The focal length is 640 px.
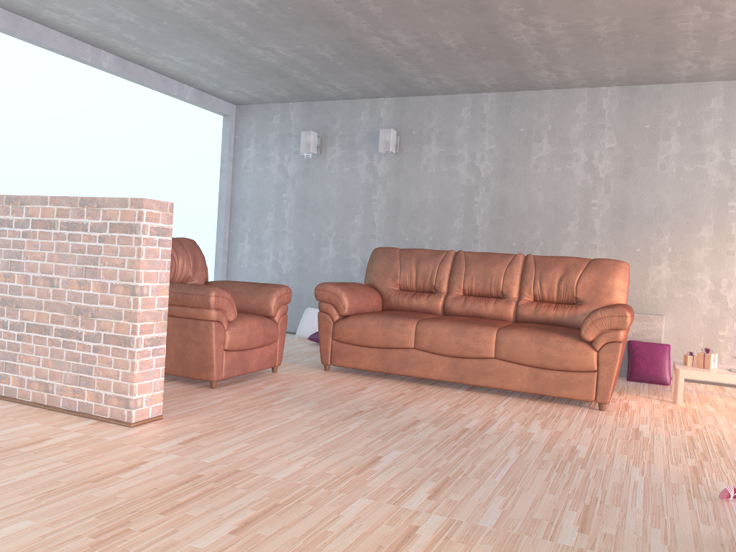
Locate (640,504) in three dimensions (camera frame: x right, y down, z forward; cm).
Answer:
(101, 84, 236)

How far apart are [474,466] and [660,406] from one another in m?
2.11

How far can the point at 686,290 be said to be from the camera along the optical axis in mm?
5284

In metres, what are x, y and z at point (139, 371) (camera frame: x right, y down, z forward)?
(-1.06, 0.44, 2.96)

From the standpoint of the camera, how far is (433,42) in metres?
4.71

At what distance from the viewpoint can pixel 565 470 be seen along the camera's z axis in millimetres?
2705

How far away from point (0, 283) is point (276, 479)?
6.41ft

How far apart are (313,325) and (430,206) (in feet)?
5.38

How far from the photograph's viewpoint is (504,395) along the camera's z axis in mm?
4219

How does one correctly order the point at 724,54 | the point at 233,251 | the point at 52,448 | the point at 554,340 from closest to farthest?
the point at 52,448, the point at 554,340, the point at 724,54, the point at 233,251

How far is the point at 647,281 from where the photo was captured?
5.40 m

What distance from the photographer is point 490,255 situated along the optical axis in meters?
5.02

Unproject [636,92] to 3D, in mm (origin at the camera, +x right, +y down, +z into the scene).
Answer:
(2292, -1568, 5441)

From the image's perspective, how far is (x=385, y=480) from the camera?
2441 mm

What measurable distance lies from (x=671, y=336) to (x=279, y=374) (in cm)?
328

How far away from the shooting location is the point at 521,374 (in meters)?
4.11

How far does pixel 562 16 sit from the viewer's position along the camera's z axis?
13.4 ft

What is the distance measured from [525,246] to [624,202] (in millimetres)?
911

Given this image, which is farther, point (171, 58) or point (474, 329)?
point (171, 58)

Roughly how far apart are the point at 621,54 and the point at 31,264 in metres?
4.18

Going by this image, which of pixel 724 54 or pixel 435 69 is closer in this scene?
pixel 724 54

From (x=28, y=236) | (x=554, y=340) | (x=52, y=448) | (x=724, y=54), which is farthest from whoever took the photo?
(x=724, y=54)

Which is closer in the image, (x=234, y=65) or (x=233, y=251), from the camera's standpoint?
(x=234, y=65)
